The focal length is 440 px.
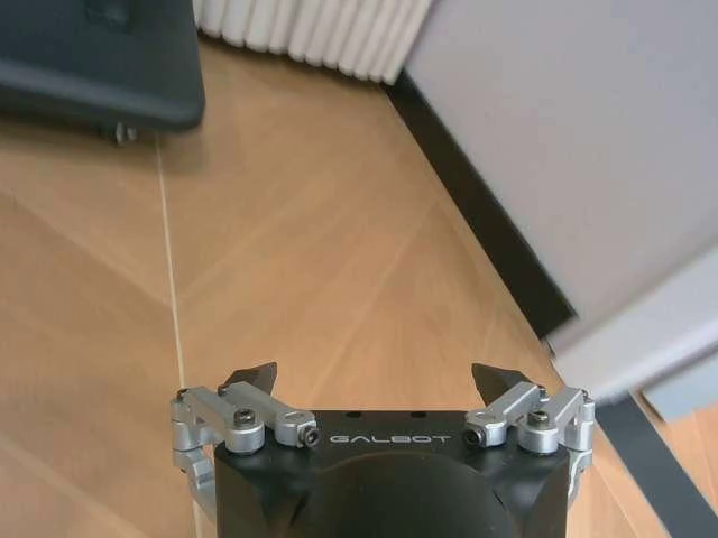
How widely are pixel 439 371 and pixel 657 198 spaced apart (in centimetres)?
38.1

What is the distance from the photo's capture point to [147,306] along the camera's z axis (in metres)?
0.436

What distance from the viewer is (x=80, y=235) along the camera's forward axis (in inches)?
17.95

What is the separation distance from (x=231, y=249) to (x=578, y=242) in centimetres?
51.5

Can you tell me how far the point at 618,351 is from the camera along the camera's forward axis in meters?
0.597

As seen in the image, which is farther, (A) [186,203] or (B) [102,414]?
(A) [186,203]

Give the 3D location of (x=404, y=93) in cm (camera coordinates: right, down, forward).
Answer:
(11.7, -40.2, 97.8)

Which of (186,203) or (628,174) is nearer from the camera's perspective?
(186,203)

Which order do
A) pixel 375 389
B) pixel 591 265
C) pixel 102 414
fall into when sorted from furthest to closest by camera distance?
pixel 591 265
pixel 375 389
pixel 102 414

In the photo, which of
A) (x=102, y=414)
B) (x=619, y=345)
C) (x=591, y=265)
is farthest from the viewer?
(x=591, y=265)

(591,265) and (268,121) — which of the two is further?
(268,121)

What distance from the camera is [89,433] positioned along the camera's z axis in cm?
34.4

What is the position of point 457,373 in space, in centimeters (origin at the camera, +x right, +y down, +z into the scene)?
(13.2, 12.9, 55.1)

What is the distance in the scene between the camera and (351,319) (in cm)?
53.8

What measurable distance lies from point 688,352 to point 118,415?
0.641 m

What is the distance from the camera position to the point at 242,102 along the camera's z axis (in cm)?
75.9

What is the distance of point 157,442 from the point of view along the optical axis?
36.2 centimetres

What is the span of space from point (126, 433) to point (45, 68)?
0.369m

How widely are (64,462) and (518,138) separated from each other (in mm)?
759

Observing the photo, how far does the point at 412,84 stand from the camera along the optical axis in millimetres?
958

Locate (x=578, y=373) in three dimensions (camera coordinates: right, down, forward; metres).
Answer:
(0.331, 0.149, 0.634)

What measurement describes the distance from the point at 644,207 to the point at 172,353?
0.626 metres

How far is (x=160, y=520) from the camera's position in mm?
322
